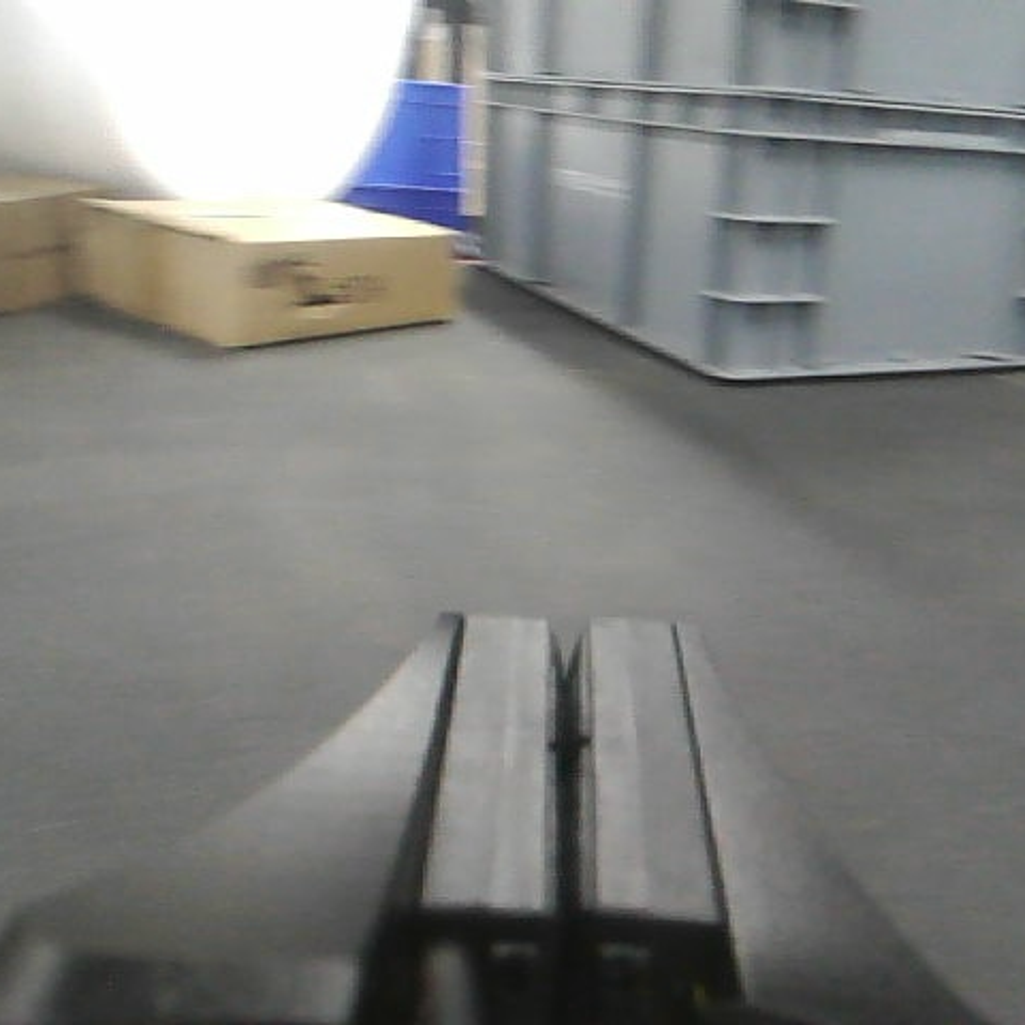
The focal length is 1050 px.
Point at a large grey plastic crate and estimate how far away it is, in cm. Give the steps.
Pixel: (754, 233)
Edge pixels: (781, 375), (796, 94)
Size in the image = sqrt((796 - 781)^2 + (375 - 94)^2) = 281 px
True size: about 22.3 cm
Distance from the camera = focal length * true size / size in the image = 1050 * 22.3 / 281 = 83.3 cm
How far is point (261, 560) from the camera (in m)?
0.512
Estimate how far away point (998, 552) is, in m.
0.587
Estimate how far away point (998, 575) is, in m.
0.558
